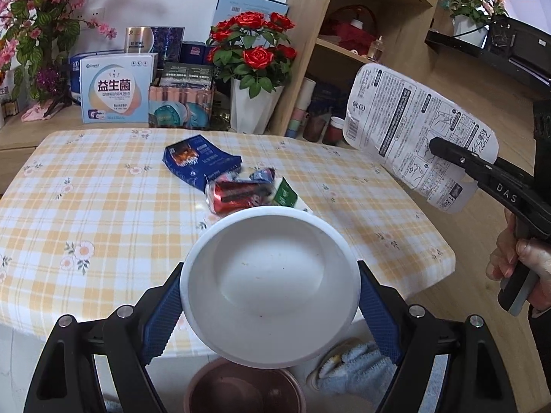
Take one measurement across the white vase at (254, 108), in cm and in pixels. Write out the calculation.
Real span ≈ 14.1 cm
Opposite edges: (230, 105), (273, 111)
Apparent span = √((273 - 230)² + (111 - 105)²) = 43 px
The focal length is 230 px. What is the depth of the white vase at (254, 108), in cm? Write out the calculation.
Depth = focal length × real span / apparent span = 230 × 14.1 / 43 = 75.4 cm
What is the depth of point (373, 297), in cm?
8.3
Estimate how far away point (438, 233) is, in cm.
60.1
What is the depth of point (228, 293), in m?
0.127
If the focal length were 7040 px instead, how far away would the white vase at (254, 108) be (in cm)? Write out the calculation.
Depth = focal length × real span / apparent span = 7040 × 14.1 / 43 = 2308.5 cm
